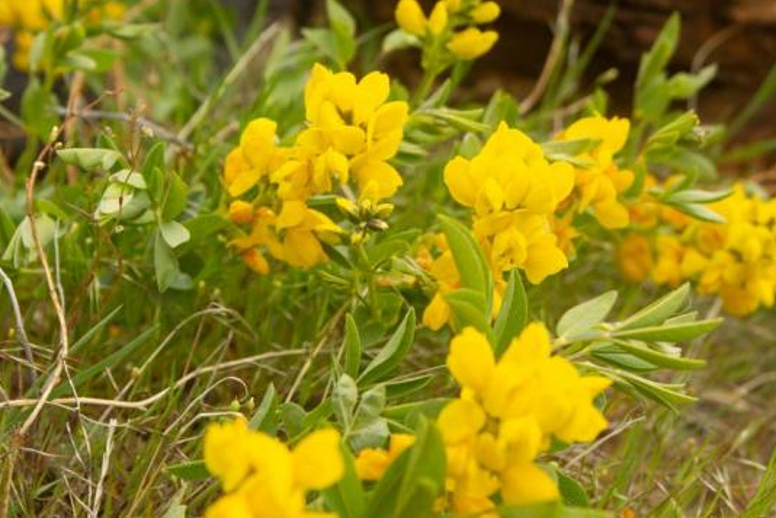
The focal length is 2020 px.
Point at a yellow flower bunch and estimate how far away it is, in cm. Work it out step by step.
Pixel: (507, 210)
Endpoints: (439, 328), (531, 138)
Size in the image = √((531 - 439)² + (328 - 138)²) = 211 px
Real size ≈ 7.7 cm
Depth = focal length · real size / size in the image = 2020 · 7.7 / 211 = 73.7 cm
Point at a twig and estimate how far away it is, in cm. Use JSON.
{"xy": [103, 402], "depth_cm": 74.0}
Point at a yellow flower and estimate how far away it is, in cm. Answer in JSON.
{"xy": [725, 252], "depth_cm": 92.5}
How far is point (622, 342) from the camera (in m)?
0.731
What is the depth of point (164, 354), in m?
0.856
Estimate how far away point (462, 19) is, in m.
0.873
